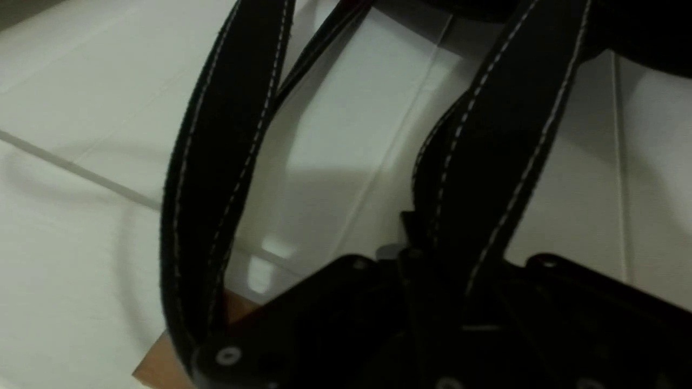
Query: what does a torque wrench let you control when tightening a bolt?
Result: how much turning force is applied
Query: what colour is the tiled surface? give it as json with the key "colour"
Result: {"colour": "white"}
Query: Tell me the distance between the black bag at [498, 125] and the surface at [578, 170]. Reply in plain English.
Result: Taking depth into account, the black bag at [498, 125] and the surface at [578, 170] are 9.2 in apart.
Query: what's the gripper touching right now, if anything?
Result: looks like a dark strap with pale stitching
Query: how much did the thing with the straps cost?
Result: can't tell from a photo
